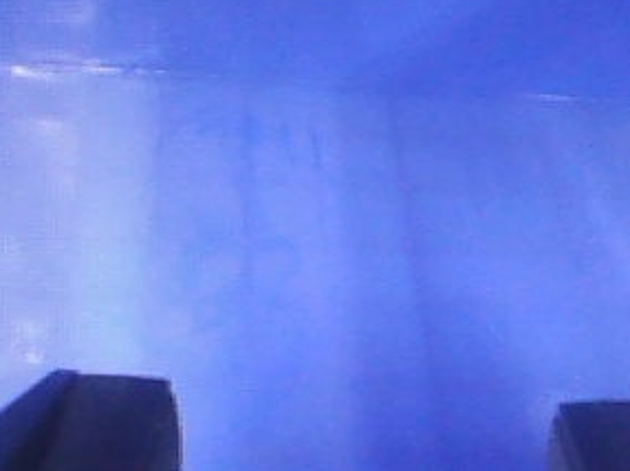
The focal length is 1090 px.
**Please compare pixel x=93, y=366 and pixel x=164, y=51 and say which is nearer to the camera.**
Pixel x=93, y=366 is the nearer one.

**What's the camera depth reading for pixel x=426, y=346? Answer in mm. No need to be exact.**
Depth: 380 millimetres.

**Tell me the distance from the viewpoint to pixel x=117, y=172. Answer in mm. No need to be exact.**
418 millimetres.

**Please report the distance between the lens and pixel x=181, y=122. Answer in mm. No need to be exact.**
438 millimetres.

